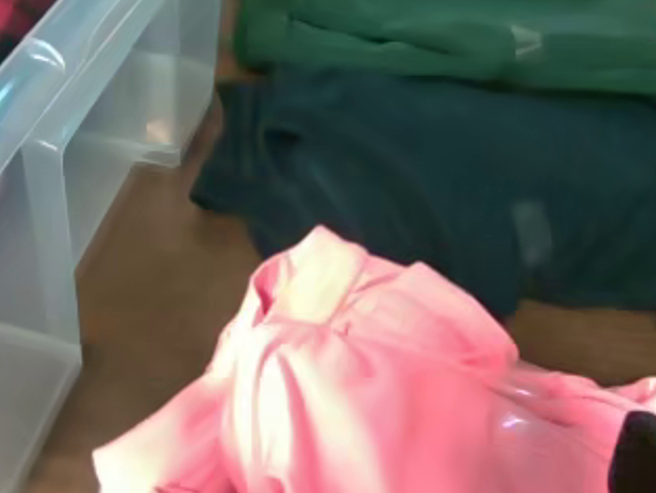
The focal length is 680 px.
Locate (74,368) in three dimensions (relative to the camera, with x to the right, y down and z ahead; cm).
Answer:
(-8.9, 4.2, 23.3)

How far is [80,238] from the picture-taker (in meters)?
0.262

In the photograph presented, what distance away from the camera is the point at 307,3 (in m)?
0.327

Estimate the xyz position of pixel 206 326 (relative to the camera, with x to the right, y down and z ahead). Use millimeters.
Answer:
(-46, 30, 254)

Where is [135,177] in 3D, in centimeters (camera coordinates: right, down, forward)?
(-8.7, -3.1, 29.8)

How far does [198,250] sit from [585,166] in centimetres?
16.2

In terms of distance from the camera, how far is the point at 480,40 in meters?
0.324

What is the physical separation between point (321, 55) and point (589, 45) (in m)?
0.126

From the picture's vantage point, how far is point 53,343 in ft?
0.738

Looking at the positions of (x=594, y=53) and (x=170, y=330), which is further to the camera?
(x=594, y=53)

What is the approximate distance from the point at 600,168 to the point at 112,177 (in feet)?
0.666

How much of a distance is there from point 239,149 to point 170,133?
0.033 metres

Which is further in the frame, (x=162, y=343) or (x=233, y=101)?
(x=233, y=101)

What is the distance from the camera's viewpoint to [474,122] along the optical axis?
29.4 centimetres

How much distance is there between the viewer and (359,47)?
0.317 meters

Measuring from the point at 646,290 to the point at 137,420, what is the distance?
19.5 centimetres

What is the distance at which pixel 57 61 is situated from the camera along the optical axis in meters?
0.161

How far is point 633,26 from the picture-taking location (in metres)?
0.343

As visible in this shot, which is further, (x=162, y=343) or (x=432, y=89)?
(x=432, y=89)

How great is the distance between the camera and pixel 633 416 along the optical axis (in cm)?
9.7

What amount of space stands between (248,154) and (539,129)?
124mm
